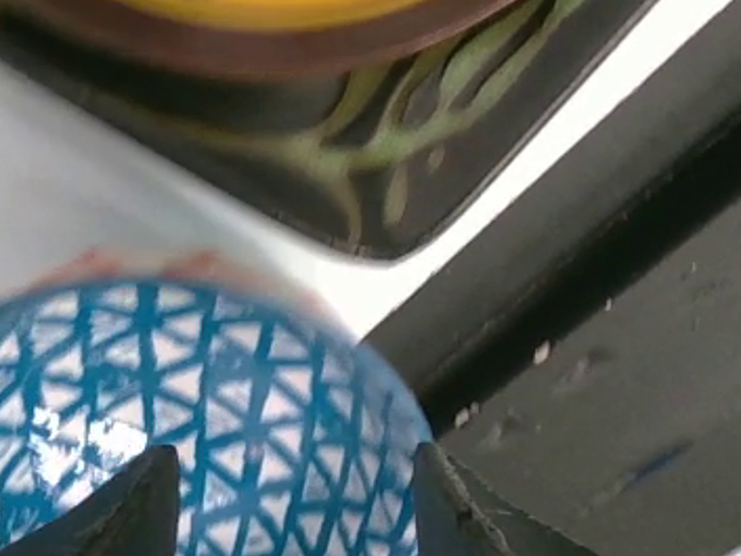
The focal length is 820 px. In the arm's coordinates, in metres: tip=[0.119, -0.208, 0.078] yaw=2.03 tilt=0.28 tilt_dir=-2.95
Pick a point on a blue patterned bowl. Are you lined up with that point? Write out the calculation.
Blue patterned bowl: at (17, 412)
Where the gripper would land: (270, 259)
Error right in the picture ≈ -0.065 m
Error up in the picture ≈ -0.029 m
Picture right, in the arm's axes = (cos(yaw), sin(yaw)) = (cos(2.03), sin(2.03)) = (-0.443, 0.896)
Picture up, in the arm's axes = (-sin(yaw), cos(yaw)) = (-0.896, -0.443)
Move = error right × picture right + error up × picture up = -0.065 × (-0.443, 0.896) + (-0.029) × (-0.896, -0.443) = (0.055, -0.045) m
New position = tip + move = (0.119, -0.208) + (0.055, -0.045) = (0.174, -0.253) m
Distance to move = √(0.055² + (-0.045)²) = 0.071 m
Lined up (within 0.02 m)? 0.071 ≥ 0.02, so no
